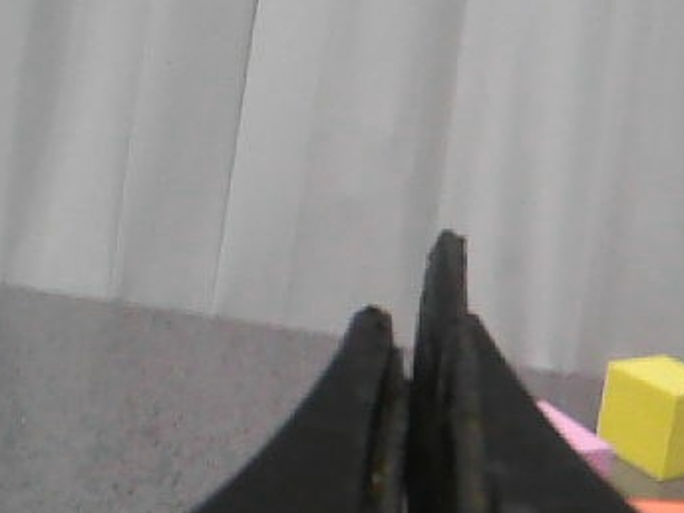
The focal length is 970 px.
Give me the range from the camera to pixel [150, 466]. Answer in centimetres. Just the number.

59.1

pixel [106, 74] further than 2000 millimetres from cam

no

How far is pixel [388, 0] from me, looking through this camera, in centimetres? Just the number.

79.2

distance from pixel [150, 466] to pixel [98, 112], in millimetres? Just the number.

362

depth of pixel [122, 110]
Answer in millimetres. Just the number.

839

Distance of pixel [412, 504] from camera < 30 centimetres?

yes

